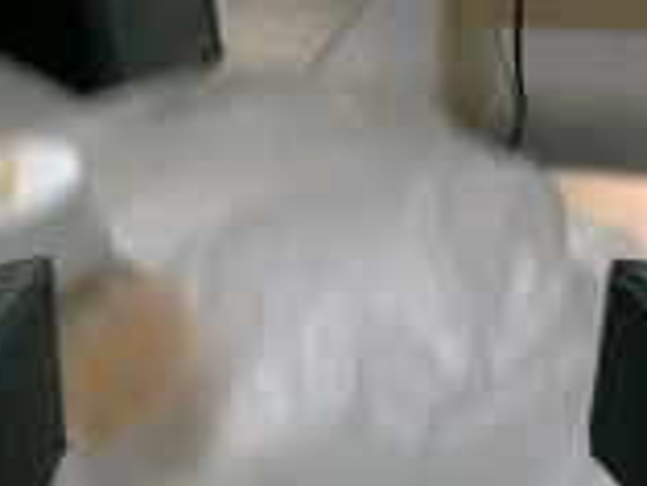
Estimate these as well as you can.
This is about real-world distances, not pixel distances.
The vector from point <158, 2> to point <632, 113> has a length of 3.4 feet.
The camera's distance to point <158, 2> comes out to 6.1 feet.
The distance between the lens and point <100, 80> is 5.2 feet.
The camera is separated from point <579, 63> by 7.1 feet.
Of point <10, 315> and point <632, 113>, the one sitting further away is point <632, 113>.
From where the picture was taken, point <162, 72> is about 6.3 feet away.
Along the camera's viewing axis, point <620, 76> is 6.9 feet out.
